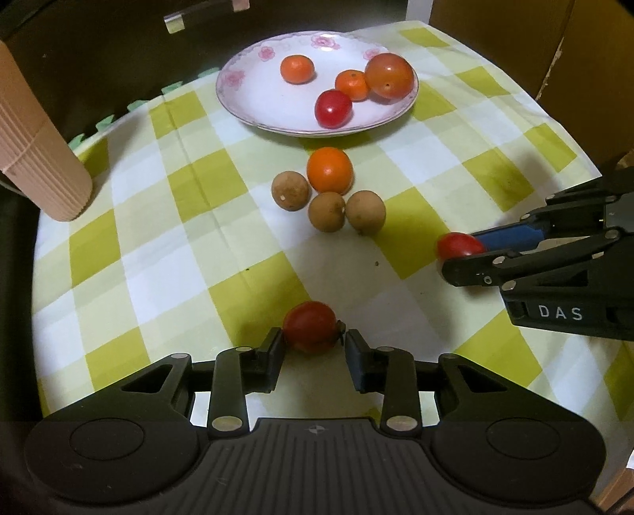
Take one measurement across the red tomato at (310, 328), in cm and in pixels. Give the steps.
Actual size ≈ 2.6 cm
Endpoints: (300, 303), (320, 352)
Size in the image = √((320 - 300)² + (352 - 303)²) = 53 px
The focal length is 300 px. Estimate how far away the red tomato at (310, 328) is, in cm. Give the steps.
Depth = focal length · actual size / size in the image = 300 · 2.6 / 53 = 14.7 cm
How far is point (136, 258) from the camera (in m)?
0.187
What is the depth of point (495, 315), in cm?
17.2
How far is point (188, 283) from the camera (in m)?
0.180
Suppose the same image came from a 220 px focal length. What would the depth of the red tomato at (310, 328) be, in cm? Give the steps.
Depth = focal length · actual size / size in the image = 220 · 2.6 / 53 = 10.8 cm
